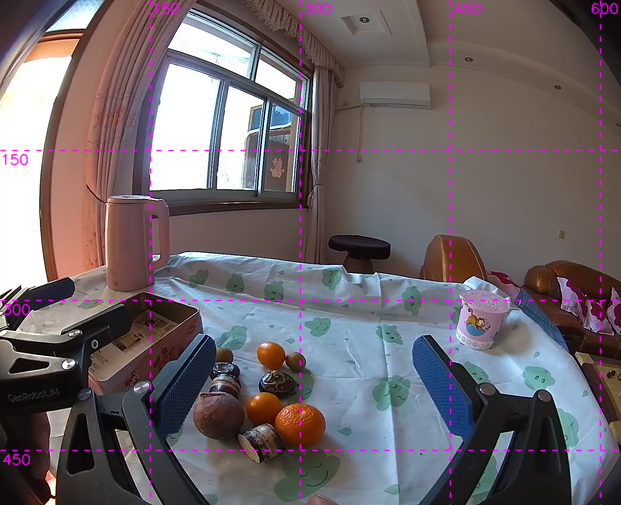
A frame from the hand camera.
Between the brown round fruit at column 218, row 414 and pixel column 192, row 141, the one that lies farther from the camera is pixel column 192, row 141.
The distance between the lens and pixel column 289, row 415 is 7 inches.
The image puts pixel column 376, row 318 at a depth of 18 inches.
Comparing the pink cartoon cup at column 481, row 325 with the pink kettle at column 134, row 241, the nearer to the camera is the pink cartoon cup.
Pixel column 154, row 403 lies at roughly 2 inches from the camera.
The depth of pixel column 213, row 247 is 60 inches.
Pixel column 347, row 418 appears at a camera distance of 9 inches.
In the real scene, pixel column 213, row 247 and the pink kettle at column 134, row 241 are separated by 45 inches, point to point.
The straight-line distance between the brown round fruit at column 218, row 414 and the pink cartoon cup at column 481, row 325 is 16 inches.
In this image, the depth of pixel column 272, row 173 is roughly 82 inches.
